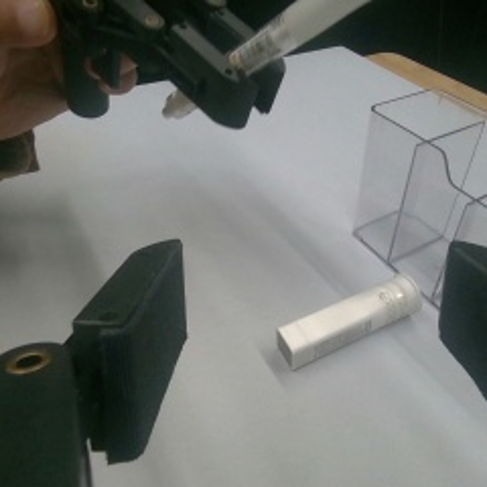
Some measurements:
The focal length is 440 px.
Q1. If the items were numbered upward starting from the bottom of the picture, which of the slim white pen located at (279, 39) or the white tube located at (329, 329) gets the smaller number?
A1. the white tube

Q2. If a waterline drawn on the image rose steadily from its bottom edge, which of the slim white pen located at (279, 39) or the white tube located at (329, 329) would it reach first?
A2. the white tube

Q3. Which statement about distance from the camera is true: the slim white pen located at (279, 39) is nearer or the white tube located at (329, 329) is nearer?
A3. the slim white pen is nearer

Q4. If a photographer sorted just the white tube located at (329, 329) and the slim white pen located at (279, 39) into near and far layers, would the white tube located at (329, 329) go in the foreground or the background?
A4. the background

